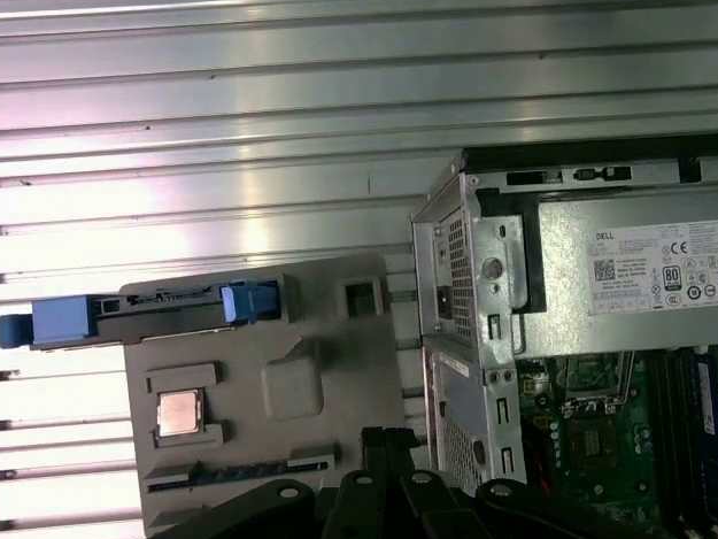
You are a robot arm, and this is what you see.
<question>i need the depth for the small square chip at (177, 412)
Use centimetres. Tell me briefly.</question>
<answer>Seen from the camera, the small square chip at (177, 412) lies at a depth of 35.4cm.</answer>
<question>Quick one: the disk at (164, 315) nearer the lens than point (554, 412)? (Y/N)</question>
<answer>Y</answer>
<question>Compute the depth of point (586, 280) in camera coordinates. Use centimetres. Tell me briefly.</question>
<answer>From where the picture was taken, point (586, 280) is about 22.4cm away.</answer>
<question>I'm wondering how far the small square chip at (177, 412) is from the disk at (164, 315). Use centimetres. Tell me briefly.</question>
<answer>The 3D distance between the disk at (164, 315) and the small square chip at (177, 412) comes to 16.7cm.</answer>
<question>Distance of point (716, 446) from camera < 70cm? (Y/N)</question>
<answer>Y</answer>
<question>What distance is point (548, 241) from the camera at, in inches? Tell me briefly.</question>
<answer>Point (548, 241) has a depth from the camera of 8.8in.</answer>
